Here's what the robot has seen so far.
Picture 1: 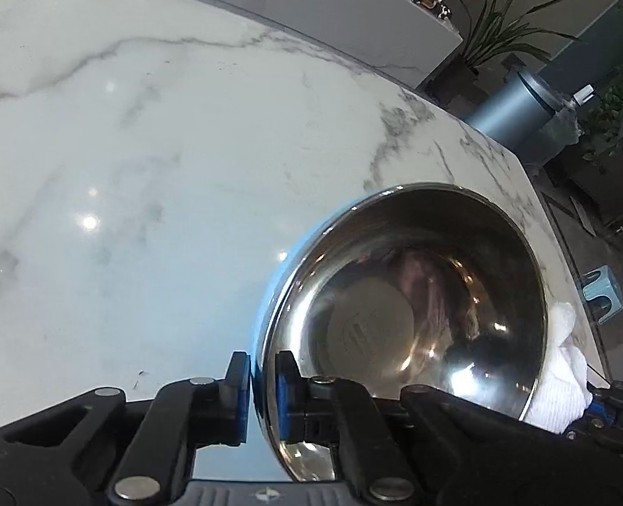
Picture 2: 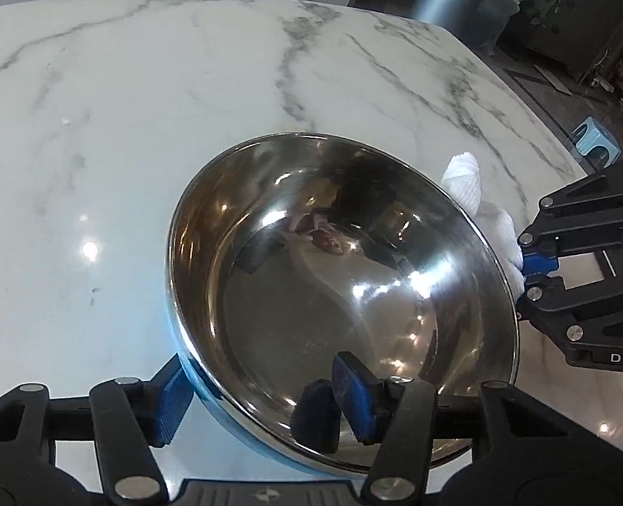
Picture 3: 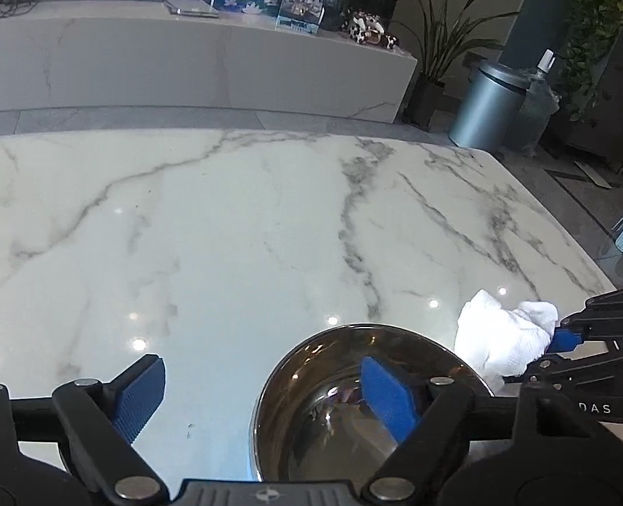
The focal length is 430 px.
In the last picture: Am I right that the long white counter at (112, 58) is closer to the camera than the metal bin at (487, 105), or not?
Yes.
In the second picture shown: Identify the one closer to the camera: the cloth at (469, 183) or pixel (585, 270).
Comparing the cloth at (469, 183) with pixel (585, 270), the nearer to the camera is the cloth at (469, 183).
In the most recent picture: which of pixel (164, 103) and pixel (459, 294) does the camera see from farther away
Of the pair pixel (164, 103) and pixel (459, 294), the one farther out is pixel (164, 103).
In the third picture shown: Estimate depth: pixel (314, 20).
The camera's distance to pixel (314, 20) comes out to 53.2 inches.
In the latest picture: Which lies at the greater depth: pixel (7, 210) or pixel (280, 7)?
Of pixel (7, 210) and pixel (280, 7), the one with the larger depth is pixel (280, 7).
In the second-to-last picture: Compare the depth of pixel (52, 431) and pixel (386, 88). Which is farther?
Looking at pixel (52, 431) and pixel (386, 88), the one further back is pixel (386, 88).
